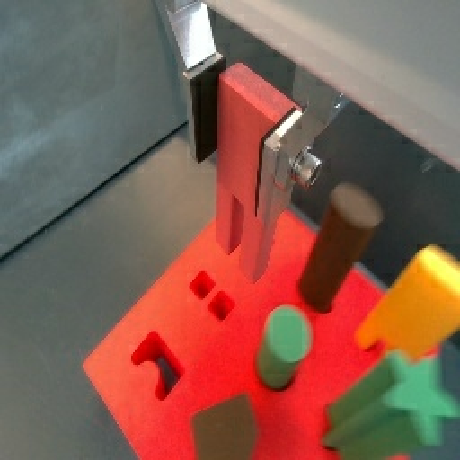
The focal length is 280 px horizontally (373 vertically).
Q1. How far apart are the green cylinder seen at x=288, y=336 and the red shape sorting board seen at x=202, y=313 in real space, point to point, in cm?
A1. 8.9 cm

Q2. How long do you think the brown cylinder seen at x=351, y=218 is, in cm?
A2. 10.0 cm

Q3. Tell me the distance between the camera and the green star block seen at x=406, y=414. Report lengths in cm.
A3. 14.0 cm

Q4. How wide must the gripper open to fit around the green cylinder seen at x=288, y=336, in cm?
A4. 3.0 cm

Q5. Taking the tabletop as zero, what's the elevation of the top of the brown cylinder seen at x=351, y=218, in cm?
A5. 15.2 cm

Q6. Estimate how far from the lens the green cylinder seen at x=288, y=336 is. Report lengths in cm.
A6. 20.4 cm

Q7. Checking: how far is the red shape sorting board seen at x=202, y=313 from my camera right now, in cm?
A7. 26.2 cm

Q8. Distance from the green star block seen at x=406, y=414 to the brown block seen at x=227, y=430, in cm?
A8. 10.0 cm

